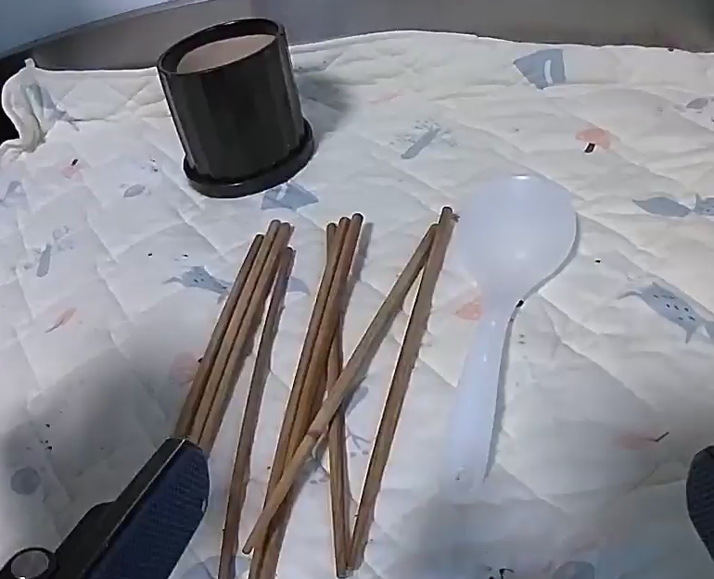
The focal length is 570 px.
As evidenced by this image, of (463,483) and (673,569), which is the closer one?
(673,569)

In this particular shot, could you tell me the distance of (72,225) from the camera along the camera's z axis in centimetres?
46.0

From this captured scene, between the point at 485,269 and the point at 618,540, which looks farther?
the point at 485,269

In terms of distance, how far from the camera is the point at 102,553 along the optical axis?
74mm

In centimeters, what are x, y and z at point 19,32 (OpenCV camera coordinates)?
(-42.0, -29.9, 55.0)

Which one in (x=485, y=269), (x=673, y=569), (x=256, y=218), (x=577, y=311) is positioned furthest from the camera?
(x=256, y=218)

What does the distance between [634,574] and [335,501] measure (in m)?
0.139

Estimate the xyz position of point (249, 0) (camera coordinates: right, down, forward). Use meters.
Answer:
(-0.112, -0.275, 0.493)

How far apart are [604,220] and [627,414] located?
0.151m

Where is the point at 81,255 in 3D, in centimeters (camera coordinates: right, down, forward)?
(-22.7, -2.6, 42.7)

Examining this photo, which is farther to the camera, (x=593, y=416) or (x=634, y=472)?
(x=593, y=416)

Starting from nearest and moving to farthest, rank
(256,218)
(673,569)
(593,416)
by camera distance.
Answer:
(673,569), (593,416), (256,218)

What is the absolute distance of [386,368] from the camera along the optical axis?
0.306 meters

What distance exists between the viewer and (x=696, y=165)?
1.216ft

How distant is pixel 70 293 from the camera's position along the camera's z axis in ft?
1.308

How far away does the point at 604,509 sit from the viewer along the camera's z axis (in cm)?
22.6

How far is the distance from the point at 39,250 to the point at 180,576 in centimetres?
32.6

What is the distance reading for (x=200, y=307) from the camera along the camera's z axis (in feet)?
1.194

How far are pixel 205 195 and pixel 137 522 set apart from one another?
1.296ft

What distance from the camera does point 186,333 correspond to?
1.153ft

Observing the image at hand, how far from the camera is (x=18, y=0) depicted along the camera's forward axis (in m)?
0.518

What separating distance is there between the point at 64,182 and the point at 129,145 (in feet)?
0.252

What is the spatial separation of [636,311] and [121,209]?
0.407 meters
